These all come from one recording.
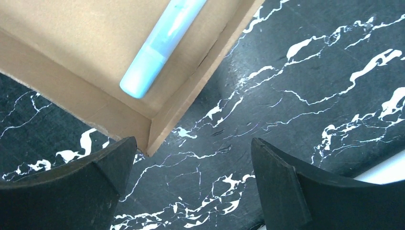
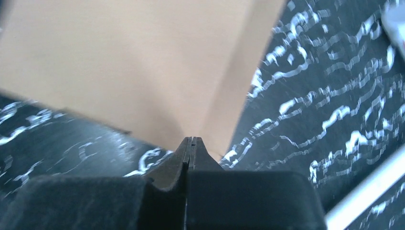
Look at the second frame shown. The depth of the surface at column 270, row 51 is 27 centimetres.
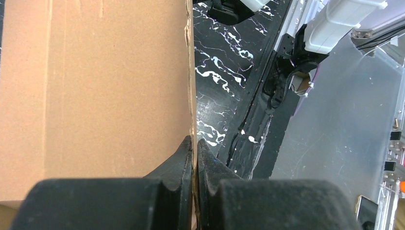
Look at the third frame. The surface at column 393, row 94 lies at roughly 75 centimetres from the camera.
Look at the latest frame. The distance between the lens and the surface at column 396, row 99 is 75 centimetres.
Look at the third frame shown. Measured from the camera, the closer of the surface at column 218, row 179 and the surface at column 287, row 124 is the surface at column 218, row 179.
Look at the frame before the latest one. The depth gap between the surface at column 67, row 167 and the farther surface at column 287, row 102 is 5 centimetres.
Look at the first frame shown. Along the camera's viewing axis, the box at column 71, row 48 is 19 centimetres out.
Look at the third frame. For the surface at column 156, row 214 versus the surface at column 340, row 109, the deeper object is the surface at column 340, row 109.
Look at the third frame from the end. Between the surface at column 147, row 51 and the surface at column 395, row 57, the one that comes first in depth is the surface at column 147, row 51.
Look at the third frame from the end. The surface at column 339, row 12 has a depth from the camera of 19 centimetres.
